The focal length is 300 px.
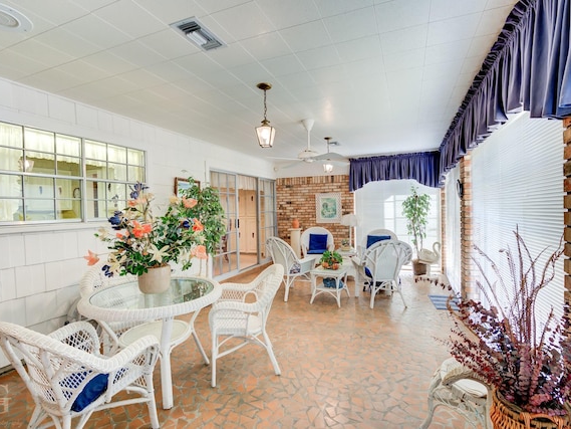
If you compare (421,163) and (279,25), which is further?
(421,163)

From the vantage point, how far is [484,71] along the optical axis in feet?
7.95

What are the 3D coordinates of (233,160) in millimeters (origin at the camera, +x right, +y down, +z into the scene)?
(-1019, -1065, 5911)

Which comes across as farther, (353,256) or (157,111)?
(353,256)

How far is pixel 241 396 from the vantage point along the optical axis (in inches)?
85.2

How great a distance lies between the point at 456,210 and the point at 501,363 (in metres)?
3.97

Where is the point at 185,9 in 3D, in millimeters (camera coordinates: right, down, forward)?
(-571, -1169, 1725)

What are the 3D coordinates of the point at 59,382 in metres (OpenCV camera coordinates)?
(-1.10, 0.81, 1.48)

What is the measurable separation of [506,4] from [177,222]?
242 cm

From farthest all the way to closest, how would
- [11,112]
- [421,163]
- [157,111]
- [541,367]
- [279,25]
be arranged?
1. [421,163]
2. [157,111]
3. [11,112]
4. [279,25]
5. [541,367]

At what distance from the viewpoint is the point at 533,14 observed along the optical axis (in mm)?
1511

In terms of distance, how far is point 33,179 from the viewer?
2.88m

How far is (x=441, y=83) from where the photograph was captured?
9.16 feet

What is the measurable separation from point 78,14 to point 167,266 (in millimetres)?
1630

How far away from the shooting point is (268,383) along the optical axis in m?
2.32

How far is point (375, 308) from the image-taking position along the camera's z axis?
3.93 metres

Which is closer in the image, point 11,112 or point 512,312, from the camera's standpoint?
point 512,312

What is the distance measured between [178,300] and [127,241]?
0.52 meters

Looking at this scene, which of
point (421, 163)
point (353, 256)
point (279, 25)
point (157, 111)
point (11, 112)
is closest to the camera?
point (279, 25)

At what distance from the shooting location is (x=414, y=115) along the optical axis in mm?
3719

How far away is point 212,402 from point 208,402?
28 mm

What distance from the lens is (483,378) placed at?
4.34 ft

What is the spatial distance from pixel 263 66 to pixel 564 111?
195 cm
